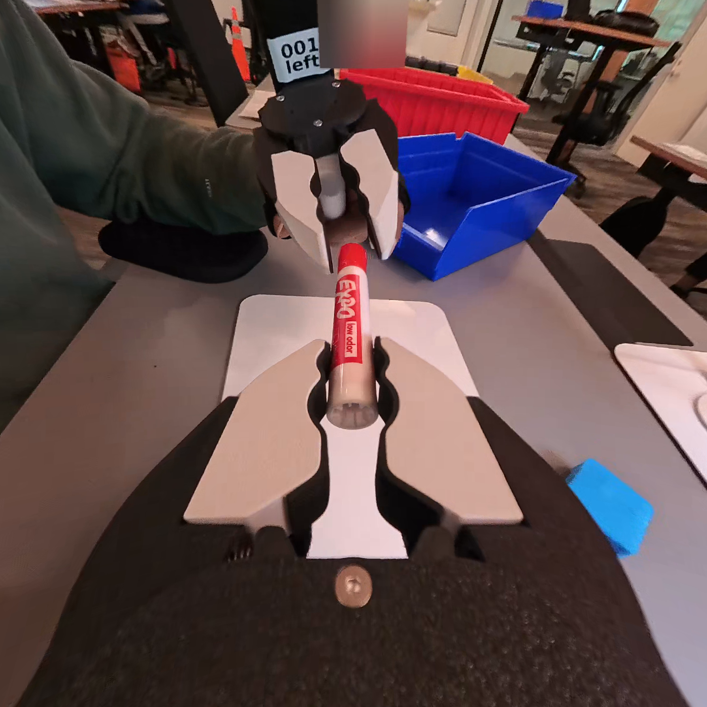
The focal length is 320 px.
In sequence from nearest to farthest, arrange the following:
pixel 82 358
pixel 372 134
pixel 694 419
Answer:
pixel 372 134
pixel 82 358
pixel 694 419

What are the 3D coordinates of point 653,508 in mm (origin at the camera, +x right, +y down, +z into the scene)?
(215, 112, 225)

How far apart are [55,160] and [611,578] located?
472 millimetres

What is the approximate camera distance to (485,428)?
0.272 ft

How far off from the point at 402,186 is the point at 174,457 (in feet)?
0.82

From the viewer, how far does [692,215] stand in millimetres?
3254

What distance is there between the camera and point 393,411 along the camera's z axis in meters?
0.09

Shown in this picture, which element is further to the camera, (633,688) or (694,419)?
(694,419)

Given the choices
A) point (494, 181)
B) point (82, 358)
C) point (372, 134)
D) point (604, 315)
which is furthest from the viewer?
point (494, 181)

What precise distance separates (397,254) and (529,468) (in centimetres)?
40.7

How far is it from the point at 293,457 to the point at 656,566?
0.29 m

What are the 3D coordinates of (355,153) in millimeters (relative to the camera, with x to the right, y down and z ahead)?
(1, -125, 205)

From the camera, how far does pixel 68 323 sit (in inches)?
11.27

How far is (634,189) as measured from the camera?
3595 millimetres

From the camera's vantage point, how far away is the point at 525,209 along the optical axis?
1.464ft

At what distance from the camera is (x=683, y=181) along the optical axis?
5.305 ft

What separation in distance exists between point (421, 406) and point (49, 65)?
0.44 meters

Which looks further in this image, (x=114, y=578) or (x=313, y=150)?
(x=313, y=150)

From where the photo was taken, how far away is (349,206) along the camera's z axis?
0.852 feet

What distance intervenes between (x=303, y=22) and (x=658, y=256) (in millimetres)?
3320

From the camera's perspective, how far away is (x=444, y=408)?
0.295 feet

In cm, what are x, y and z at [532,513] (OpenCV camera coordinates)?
(3.6, 3.2, 6.3)

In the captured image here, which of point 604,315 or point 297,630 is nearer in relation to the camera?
point 297,630
